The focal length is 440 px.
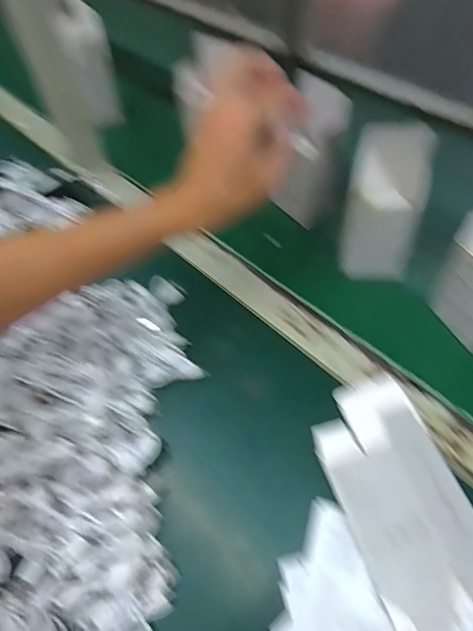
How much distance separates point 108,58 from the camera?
25.41 inches

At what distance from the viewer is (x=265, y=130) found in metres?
0.380

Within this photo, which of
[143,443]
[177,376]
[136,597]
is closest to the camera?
[136,597]

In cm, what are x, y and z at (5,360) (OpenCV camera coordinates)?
(-21.8, 4.3, 41.5)

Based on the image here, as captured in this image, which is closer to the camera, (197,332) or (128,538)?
(128,538)

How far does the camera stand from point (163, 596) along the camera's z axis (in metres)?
0.334

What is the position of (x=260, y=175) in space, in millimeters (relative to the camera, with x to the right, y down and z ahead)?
(22, -128, 402)

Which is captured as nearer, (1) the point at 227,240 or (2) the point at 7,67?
(1) the point at 227,240

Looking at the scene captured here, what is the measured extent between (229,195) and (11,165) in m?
0.358

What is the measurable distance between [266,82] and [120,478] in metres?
0.349

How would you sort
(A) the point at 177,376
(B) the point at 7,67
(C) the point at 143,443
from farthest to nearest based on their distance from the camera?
(B) the point at 7,67
(A) the point at 177,376
(C) the point at 143,443

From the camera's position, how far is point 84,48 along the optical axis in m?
0.596

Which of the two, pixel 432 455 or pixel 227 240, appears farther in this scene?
pixel 227 240

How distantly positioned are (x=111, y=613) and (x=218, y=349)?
0.233 meters

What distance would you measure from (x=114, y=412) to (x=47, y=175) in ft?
1.172

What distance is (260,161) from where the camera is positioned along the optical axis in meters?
0.392

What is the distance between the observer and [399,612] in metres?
0.314

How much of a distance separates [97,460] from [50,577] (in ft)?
0.282

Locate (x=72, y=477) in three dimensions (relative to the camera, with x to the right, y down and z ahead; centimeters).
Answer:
(-13.4, 13.3, 36.0)

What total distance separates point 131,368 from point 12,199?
0.299 meters

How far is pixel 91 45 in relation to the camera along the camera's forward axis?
601 mm

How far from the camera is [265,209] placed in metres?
0.582

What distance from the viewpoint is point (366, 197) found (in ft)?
1.430
